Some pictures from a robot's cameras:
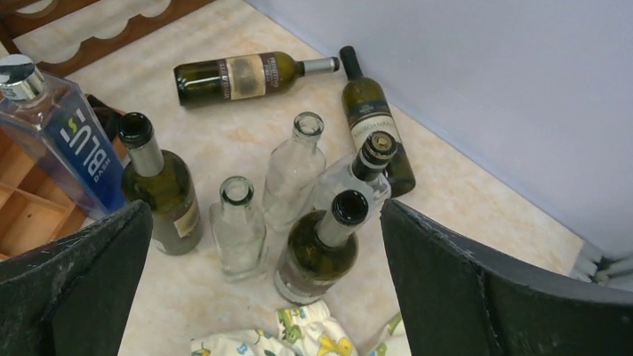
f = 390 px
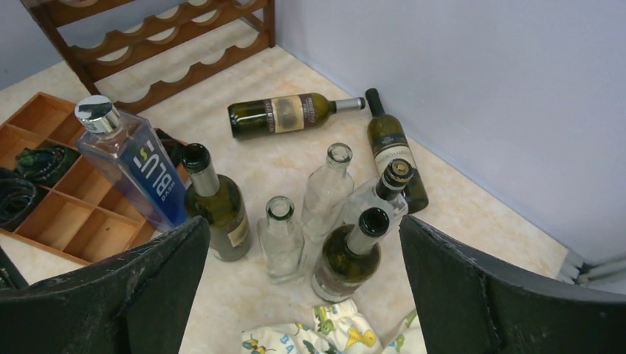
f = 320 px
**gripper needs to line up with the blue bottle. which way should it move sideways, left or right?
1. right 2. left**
2

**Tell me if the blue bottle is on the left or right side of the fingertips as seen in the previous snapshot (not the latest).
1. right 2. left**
2

